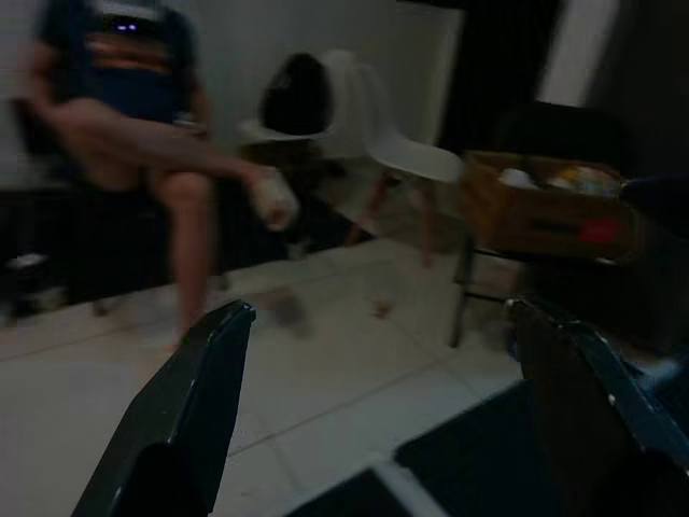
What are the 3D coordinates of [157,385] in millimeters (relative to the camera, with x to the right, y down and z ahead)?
(-32, 22, 74)

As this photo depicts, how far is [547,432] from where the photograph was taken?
86mm

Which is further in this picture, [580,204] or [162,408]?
[580,204]

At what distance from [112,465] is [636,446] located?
3.00 inches

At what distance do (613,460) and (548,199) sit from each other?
105.4 cm

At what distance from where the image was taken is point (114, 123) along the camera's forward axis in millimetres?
943

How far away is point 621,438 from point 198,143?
1.073 m

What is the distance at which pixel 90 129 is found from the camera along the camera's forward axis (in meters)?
0.953

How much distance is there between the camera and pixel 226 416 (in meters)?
0.086

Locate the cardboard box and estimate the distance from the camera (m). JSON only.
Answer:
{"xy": [549, 215], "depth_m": 1.037}

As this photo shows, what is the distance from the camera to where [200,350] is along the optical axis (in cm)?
8.1

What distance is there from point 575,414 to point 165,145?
40.97 inches

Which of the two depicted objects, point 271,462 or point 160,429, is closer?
point 160,429

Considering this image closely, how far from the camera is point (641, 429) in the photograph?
6.5 centimetres

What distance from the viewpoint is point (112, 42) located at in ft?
3.783

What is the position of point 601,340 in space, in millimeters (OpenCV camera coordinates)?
(47, 16, 81)

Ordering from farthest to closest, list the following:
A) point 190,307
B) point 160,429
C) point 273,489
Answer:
point 190,307 > point 273,489 > point 160,429

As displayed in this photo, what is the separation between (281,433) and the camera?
38.60 inches
